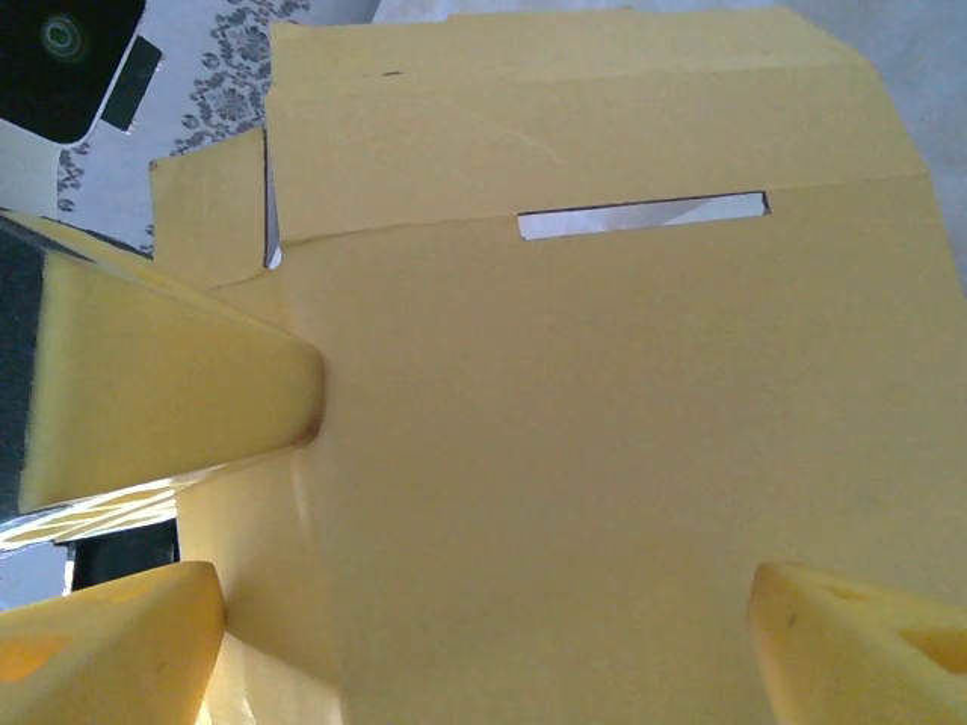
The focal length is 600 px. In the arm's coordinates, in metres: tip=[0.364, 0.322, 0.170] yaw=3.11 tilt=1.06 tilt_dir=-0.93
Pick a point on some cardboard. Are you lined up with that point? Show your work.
Cardboard: pixel (579, 429)
Where the gripper would land if lowered straight down: (487, 593)
Offset right in the image ≈ 0.014 m
Offset up in the image ≈ 0.024 m
Image right, in the arm's axes = (cos(yaw), sin(yaw)) = (cos(3.11), sin(3.11)) = (-1.000, 0.032)
Image up, in the arm's axes = (-sin(yaw), cos(yaw)) = (-0.032, -1.000)
Move = offset right × image right + offset up × image up = 0.014 × (-1.000, 0.032) + 0.024 × (-0.032, -1.000) = (-0.015, -0.024) m
Target = tip + move = (0.364, 0.322) + (-0.015, -0.024) = (0.349, 0.298) m
Distance to move = √((-0.015)² + (-0.024)²) = 0.028 m
Lined up (within 0.02 m)? 0.028 ≥ 0.02, so no
